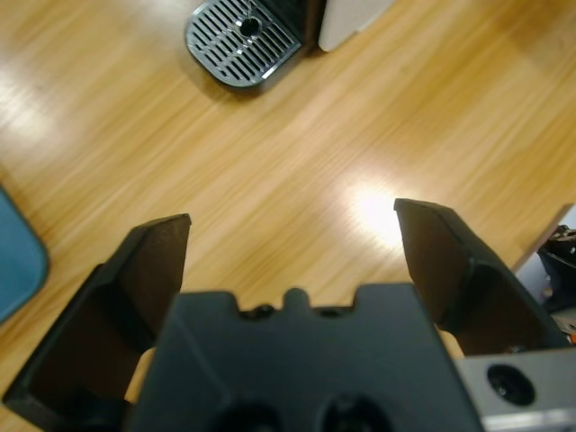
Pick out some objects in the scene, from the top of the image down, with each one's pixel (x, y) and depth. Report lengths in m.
black coffee machine: [246, 45], 0.224 m
blue tray: [23, 257], 0.225 m

